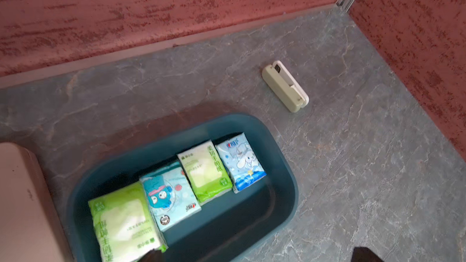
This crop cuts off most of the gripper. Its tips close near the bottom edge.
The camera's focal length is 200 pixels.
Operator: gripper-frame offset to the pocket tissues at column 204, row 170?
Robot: left: 3.0 in, down: 2.6 in, forward: 6.8 in
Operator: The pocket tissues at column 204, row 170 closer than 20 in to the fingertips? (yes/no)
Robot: yes
